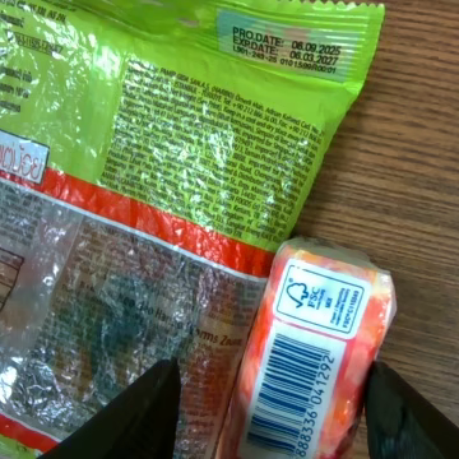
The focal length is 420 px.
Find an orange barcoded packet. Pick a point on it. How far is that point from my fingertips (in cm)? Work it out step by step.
Where the fingertips would meet: at (270, 380), depth ≈ 9.5 cm
Orange barcoded packet: at (324, 318), depth ≈ 8.6 cm
Forward = object depth − fingertip depth = 8.6 − 9.5 = -0.9 cm
Right of the fingertips ≈ 1.1 cm
Down from the fingertips ≈ -1.6 cm
Straight-line distance = √(forward² + right² + down²) = √((-0.9)² + 1.1² + (-1.6)²) = 2.1 cm
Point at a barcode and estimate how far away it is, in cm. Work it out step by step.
Pixel: (302, 364)
Opposite edges: (257, 389), (326, 408)
Size in the image = √((326 − 257)² + (408 − 389)²) = 72 px
Real size ≈ 1.5 cm
Distance from the camera = focal length × real size / size in the image = 420 × 1.5 / 72 = 8.8 cm
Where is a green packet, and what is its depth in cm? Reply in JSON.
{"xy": [124, 121], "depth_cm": 12.3}
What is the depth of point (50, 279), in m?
0.131
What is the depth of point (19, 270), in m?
0.132
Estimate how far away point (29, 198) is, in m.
0.131
